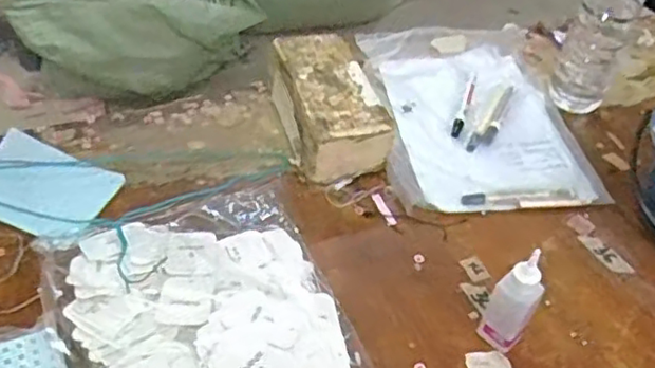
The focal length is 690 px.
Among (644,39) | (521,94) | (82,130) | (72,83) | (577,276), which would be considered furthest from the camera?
(72,83)

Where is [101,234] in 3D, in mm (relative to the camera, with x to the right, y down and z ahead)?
(-236, 52, 724)

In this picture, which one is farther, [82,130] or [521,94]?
[521,94]

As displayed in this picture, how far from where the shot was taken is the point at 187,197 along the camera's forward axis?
2.591ft

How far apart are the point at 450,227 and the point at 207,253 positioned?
281mm

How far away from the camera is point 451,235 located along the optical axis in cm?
79.0

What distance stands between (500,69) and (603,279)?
0.36 meters

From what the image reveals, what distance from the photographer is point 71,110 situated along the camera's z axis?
187.4 centimetres

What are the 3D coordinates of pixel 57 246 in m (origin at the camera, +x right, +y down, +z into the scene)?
(-0.277, 0.064, 0.710)

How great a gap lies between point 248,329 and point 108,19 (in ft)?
4.41

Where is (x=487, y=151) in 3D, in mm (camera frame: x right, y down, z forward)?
(205, -41, 888)

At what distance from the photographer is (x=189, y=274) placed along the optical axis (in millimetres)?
674

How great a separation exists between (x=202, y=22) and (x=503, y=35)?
42.07 inches

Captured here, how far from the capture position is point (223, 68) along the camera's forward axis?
2.05m

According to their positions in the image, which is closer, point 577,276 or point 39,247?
point 39,247

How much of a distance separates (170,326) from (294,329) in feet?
0.36

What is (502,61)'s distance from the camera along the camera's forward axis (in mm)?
1017

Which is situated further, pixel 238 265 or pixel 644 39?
pixel 644 39

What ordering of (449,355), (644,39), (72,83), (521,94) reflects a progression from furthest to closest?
(72,83), (644,39), (521,94), (449,355)

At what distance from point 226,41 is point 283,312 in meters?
1.47

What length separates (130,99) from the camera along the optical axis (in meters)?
1.87

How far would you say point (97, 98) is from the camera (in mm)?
1849

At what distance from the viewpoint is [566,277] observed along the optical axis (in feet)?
2.52
